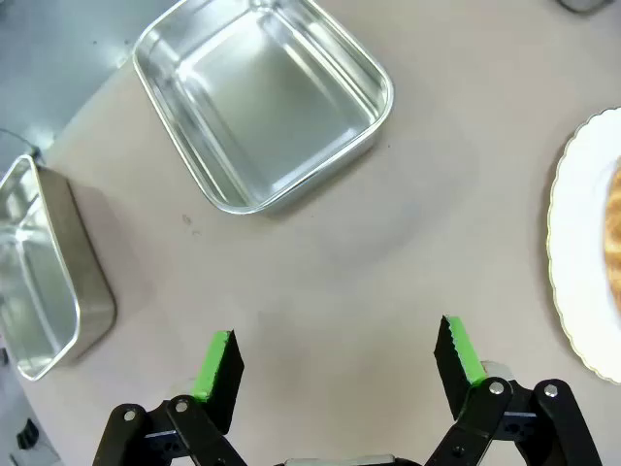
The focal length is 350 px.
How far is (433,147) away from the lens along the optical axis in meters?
0.232

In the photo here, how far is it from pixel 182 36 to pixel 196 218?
15.4cm

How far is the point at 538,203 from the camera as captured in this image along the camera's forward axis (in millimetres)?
214

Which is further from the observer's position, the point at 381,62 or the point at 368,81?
the point at 381,62

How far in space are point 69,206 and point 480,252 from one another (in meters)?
0.343

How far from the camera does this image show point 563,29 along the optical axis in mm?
216

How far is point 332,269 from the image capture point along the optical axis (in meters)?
0.238

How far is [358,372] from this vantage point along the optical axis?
0.749ft

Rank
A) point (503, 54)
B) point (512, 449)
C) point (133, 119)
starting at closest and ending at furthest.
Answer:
point (512, 449)
point (503, 54)
point (133, 119)

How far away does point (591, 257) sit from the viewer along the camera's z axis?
0.195 m

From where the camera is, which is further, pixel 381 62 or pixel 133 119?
pixel 133 119

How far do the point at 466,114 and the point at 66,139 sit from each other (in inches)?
14.74

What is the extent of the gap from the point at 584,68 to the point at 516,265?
191mm

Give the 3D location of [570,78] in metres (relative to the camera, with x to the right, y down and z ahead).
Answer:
(0.216, -0.133, 0.213)

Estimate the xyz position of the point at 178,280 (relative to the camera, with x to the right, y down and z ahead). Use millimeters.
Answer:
(-102, 32, 258)

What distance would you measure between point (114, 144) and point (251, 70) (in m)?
0.143

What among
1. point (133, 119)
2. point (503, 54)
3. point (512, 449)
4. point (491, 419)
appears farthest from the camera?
point (133, 119)

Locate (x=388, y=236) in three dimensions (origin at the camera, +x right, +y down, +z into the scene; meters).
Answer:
(0.053, -0.001, 0.233)

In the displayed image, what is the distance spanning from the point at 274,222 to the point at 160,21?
0.610ft

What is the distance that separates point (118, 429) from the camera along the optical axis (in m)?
0.080

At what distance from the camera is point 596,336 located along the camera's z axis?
0.187 metres

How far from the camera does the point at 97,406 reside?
26.6 cm

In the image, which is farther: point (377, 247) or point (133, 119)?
point (133, 119)
